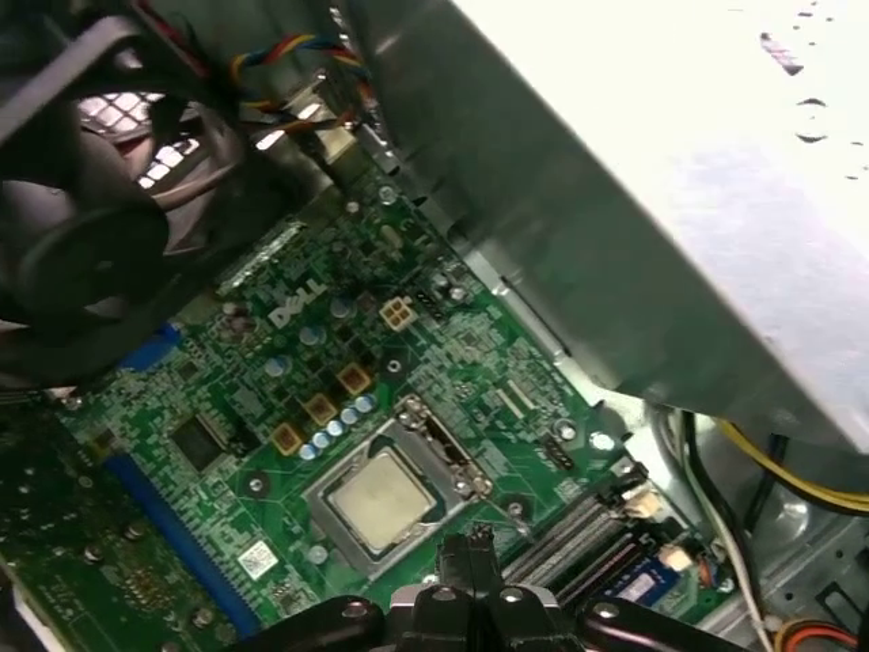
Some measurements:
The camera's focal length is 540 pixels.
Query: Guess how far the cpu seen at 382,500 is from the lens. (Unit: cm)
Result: It's about 21.3 cm away.
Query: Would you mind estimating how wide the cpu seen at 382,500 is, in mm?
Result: About 32 mm, judging by the image.
